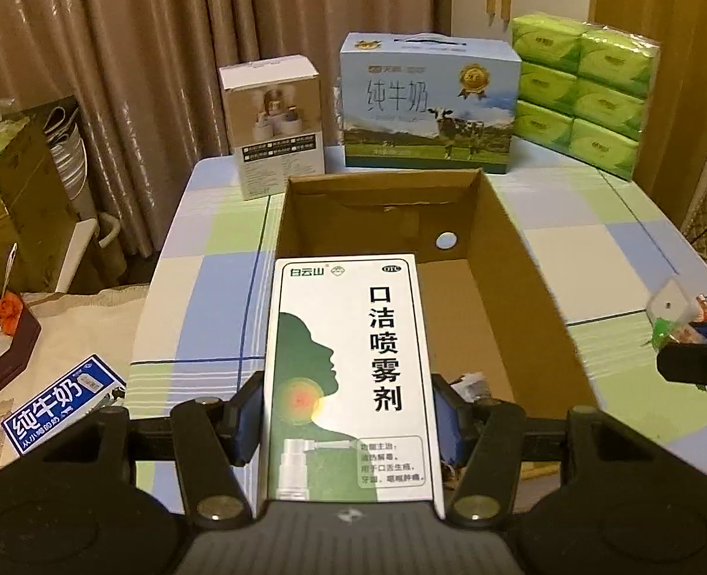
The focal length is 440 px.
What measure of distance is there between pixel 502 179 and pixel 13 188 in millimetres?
1108

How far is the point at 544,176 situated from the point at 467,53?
0.25 m

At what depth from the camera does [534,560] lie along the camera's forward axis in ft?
0.15

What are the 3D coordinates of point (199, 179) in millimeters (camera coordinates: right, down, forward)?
(-264, -186, 707)

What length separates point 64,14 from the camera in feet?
3.38

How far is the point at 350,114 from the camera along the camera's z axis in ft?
2.12

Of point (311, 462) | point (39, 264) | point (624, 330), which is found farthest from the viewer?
point (39, 264)

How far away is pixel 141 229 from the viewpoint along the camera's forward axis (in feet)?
5.42

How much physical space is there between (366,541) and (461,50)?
0.67 m

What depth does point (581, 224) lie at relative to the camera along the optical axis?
0.59 m

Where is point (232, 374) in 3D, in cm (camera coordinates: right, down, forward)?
(-12.3, 8.9, 42.9)

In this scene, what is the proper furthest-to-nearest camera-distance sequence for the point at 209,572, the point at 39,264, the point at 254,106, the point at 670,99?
the point at 39,264 > the point at 670,99 > the point at 254,106 > the point at 209,572

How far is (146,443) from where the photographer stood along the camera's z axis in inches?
3.50

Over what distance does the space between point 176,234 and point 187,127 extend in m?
1.04

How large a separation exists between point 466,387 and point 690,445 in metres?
0.26

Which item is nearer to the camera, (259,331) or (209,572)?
(209,572)

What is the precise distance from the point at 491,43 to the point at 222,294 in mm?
566

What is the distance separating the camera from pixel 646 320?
45.5 cm

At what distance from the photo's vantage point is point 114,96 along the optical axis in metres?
1.30

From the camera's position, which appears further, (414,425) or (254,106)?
(254,106)

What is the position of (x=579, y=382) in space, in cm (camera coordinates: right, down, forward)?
(15.4, 6.5, 26.6)

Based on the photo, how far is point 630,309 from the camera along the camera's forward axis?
468 mm

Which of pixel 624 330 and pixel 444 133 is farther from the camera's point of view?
pixel 444 133
